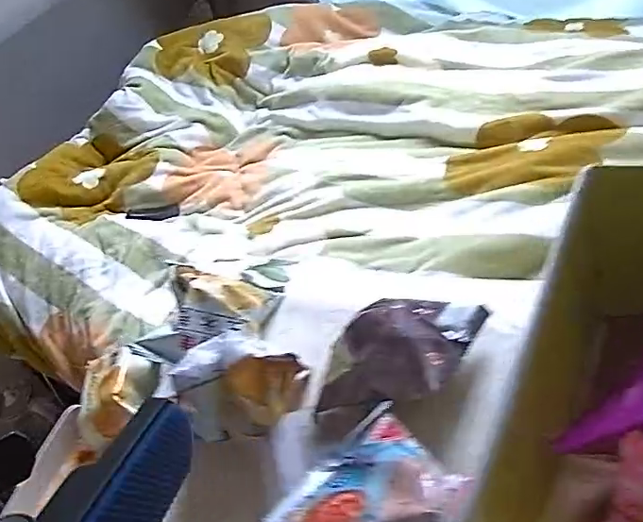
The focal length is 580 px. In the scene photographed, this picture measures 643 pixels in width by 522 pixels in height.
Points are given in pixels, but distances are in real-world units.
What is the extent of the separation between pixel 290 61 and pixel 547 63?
0.597 metres

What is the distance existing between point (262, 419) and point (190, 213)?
74.8cm

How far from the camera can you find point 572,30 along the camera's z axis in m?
1.128

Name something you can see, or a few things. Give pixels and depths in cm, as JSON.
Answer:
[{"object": "yellow-green box", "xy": [525, 398], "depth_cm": 27.7}, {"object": "flowered duvet", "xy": [431, 125], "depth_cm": 101.7}]

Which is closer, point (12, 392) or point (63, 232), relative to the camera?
point (63, 232)

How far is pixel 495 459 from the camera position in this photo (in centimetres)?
24.8

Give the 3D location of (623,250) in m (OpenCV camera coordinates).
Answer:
(0.214, -0.006, 0.374)

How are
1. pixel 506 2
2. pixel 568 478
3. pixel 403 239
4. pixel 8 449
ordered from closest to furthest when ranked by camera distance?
pixel 8 449, pixel 568 478, pixel 403 239, pixel 506 2

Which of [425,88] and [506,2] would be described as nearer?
[425,88]

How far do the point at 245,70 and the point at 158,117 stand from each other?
0.793 feet

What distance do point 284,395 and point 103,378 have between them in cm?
18.3

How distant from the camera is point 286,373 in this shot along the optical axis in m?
0.412

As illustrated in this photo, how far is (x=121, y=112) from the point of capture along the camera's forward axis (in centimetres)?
122.8

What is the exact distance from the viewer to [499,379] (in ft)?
1.394

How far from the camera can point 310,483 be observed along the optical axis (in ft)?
1.118

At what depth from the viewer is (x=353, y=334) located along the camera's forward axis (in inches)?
15.95

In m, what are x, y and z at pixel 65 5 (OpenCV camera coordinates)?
(-0.735, -0.679, 1.382)

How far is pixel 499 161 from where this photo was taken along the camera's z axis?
0.891 m
